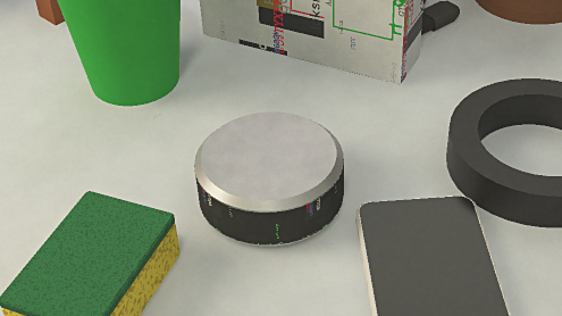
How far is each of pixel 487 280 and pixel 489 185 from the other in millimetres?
61

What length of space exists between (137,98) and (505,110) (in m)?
0.239

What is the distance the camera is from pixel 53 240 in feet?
1.542

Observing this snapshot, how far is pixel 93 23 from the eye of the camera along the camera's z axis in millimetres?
558

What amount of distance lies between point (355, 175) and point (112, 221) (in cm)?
15.2

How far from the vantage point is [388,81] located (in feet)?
2.022

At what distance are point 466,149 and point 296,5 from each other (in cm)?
16.4

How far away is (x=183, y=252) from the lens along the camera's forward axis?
50.4cm

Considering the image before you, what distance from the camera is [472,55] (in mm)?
637

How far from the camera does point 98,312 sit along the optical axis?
43.2cm

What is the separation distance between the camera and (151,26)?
0.568 meters

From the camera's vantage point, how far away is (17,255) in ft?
1.666

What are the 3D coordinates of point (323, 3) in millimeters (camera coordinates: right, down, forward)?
(28, -102, 602)

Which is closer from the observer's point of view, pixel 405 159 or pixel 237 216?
pixel 237 216

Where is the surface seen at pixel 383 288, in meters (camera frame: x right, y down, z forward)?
(0.053, 0.067, 0.468)
